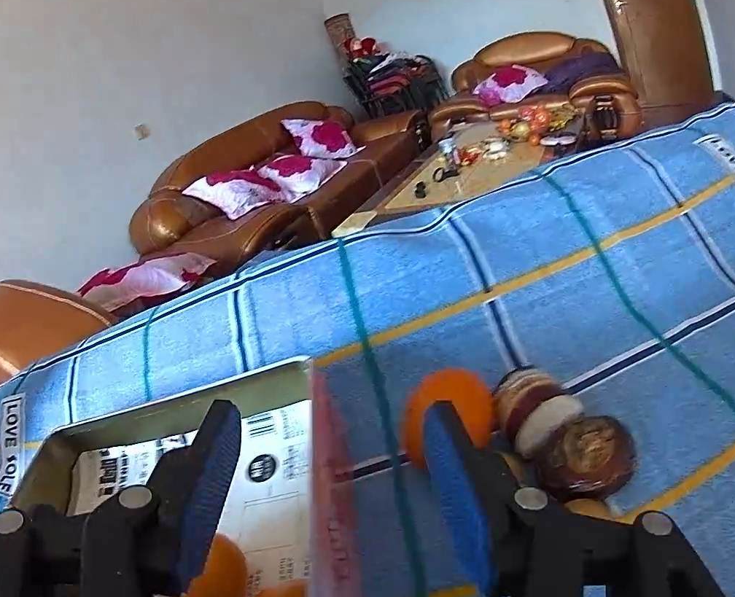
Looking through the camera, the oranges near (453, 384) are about 0.19 m away.
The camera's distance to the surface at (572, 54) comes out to 2.83 m.
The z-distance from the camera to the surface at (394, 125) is 3.18 m.
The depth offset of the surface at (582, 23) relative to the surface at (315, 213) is 0.88 m.
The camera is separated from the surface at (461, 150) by 1.77 m.
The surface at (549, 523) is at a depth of 0.07 m.
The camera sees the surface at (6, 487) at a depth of 0.25 m.
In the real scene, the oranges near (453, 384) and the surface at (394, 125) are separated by 3.28 m, point to point.
